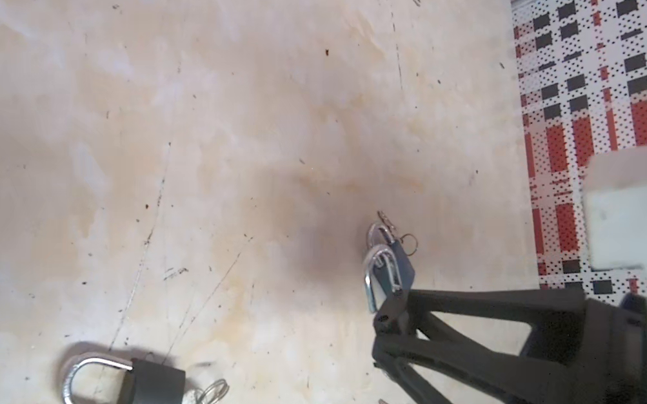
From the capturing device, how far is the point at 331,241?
330 millimetres

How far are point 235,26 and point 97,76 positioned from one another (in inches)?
4.31

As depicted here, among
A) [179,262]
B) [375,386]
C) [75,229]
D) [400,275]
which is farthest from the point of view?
[400,275]

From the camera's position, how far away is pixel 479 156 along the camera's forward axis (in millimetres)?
575

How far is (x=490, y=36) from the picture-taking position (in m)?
0.668

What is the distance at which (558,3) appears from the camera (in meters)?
0.786

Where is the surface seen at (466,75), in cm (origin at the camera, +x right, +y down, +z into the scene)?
(16.4, -13.9, 58.2)

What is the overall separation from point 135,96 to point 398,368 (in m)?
0.187

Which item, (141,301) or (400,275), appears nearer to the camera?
(141,301)

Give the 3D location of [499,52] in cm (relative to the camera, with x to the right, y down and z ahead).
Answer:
(23.7, -19.0, 68.7)

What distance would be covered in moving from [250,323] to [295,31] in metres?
0.205

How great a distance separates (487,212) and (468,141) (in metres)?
0.083

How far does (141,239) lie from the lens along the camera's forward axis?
0.694 feet

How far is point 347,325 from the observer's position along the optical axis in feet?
1.077

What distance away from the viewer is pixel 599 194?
15.2 centimetres

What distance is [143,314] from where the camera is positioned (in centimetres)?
20.4

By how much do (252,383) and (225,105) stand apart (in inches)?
6.35

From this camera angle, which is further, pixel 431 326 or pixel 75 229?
pixel 431 326

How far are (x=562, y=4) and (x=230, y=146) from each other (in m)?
0.704

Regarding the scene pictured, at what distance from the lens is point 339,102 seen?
14.51 inches

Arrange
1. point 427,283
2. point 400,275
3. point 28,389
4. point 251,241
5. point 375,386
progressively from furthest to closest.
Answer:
point 427,283 > point 400,275 > point 375,386 > point 251,241 > point 28,389

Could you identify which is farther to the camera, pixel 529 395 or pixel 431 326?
pixel 431 326

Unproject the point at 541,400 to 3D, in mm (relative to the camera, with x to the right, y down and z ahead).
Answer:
(78, 69, 169)
